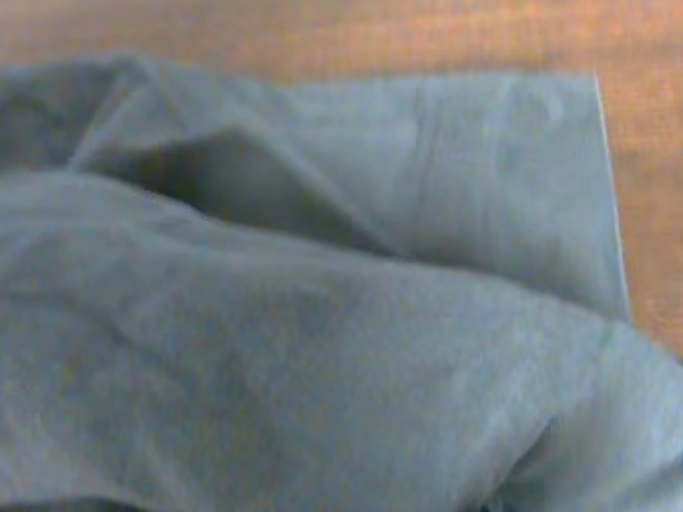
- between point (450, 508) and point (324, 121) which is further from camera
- Point (324, 121)
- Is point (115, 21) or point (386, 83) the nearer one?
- Point (386, 83)
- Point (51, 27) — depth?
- 0.304m
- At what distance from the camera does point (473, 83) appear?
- 0.242m
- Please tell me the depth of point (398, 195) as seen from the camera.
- 0.222m
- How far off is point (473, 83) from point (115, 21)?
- 0.162m
